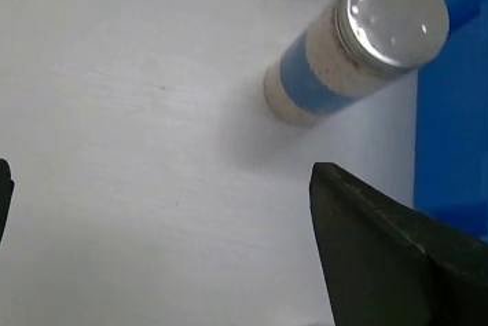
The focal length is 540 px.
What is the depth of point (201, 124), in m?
0.405
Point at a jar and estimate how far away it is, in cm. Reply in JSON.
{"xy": [384, 28], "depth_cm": 27.4}
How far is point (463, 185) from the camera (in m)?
0.344
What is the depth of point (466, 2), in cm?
37.2
